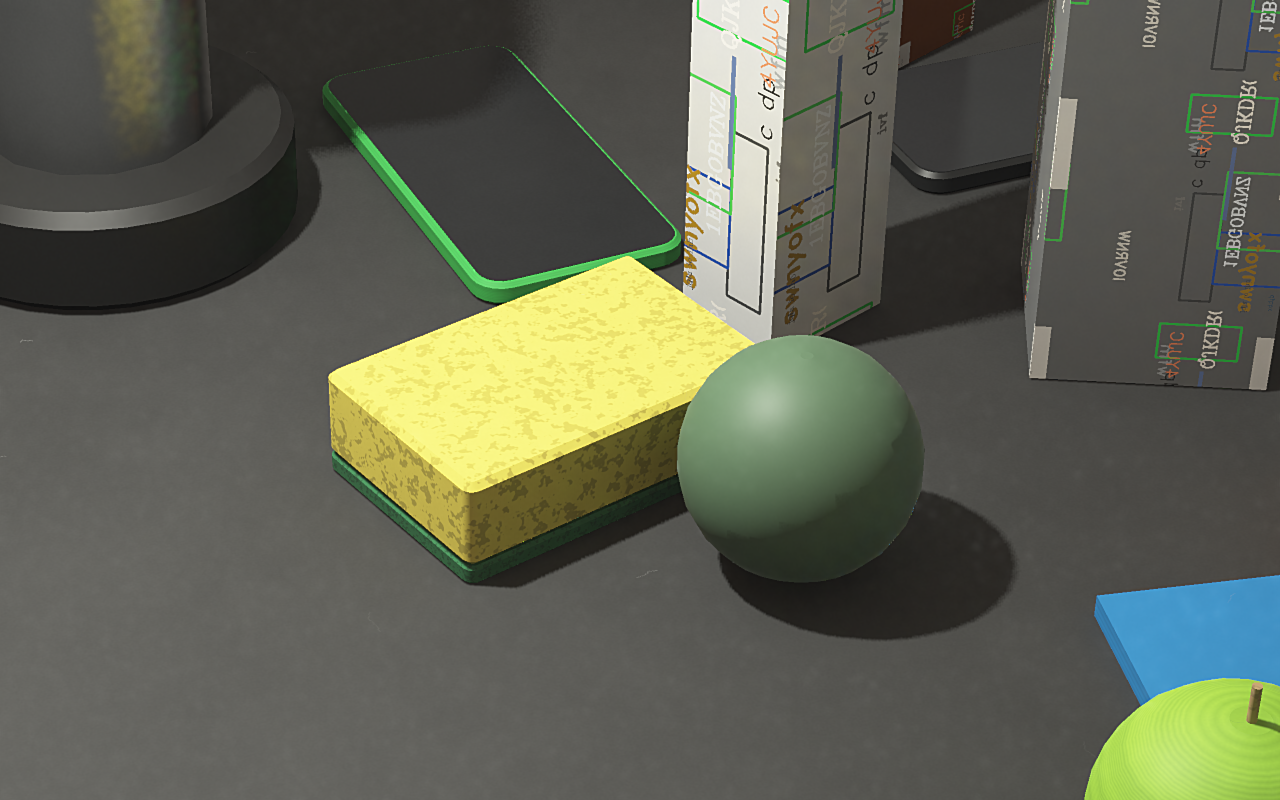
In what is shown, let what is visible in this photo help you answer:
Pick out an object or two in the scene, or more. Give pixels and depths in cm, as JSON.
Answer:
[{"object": "phone", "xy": [497, 171], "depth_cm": 100.9}, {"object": "sponge", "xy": [529, 416], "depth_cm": 85.0}]

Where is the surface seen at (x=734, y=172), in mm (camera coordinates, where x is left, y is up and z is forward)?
(-28, 67, 911)

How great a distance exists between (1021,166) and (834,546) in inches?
9.96

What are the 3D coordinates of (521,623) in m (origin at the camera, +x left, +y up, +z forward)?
(0.032, -0.060, 0.828)

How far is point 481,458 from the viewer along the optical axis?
83.3cm

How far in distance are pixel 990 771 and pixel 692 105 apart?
0.769 ft

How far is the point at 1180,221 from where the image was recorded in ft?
2.937

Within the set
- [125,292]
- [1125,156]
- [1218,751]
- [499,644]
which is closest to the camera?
[1218,751]

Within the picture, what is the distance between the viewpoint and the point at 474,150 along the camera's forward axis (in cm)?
102.0

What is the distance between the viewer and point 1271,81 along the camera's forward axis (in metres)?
0.868

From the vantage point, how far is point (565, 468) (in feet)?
2.761

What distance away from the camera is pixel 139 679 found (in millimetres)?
806

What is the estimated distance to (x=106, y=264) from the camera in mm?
938

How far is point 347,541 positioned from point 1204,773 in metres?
0.268

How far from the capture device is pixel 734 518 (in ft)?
2.667

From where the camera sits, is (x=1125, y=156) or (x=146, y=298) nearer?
(x=1125, y=156)

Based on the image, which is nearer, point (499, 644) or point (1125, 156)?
point (499, 644)

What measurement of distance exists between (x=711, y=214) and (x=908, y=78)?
0.167 m
